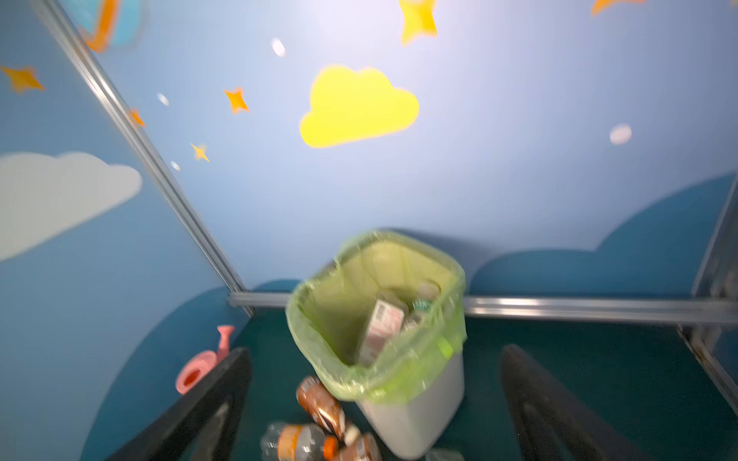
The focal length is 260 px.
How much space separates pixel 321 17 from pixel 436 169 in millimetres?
312

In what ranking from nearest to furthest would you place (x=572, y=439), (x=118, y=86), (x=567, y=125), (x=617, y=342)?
(x=572, y=439) → (x=567, y=125) → (x=617, y=342) → (x=118, y=86)

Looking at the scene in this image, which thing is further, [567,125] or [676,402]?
[676,402]

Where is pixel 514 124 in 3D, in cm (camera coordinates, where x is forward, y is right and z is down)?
(42.5, 23.6, -13.5)

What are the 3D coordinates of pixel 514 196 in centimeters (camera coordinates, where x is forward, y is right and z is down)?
(48.9, 27.0, -2.8)

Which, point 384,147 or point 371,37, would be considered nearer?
point 371,37

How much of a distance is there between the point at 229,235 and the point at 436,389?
67.7 cm

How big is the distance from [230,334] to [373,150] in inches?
24.59

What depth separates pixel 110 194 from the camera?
62.8cm

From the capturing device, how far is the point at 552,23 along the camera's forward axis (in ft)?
1.15

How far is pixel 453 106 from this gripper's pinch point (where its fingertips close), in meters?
0.43

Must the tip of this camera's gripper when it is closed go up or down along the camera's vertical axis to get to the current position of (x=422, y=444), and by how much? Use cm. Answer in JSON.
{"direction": "down", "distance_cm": 33.2}

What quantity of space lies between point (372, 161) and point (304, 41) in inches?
9.02

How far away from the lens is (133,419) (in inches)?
24.61

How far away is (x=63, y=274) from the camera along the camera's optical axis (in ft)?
1.82

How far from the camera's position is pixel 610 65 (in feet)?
1.17

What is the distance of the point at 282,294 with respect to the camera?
83.3cm

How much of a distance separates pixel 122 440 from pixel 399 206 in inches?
32.31

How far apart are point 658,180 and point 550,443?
0.54m

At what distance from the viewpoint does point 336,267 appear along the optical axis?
507 millimetres

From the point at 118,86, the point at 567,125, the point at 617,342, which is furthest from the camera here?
the point at 118,86

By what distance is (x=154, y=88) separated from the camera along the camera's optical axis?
1.895 ft

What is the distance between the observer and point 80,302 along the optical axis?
57.6cm

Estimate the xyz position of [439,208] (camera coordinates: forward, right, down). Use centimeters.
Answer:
(54.5, 14.4, -0.9)

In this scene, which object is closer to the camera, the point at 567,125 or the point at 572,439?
the point at 572,439

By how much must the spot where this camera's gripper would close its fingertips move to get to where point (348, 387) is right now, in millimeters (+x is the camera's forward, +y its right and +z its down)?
(214, -25, 146)

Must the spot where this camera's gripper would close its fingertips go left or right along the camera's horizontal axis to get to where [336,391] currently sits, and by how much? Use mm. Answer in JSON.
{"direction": "left", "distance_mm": 41}
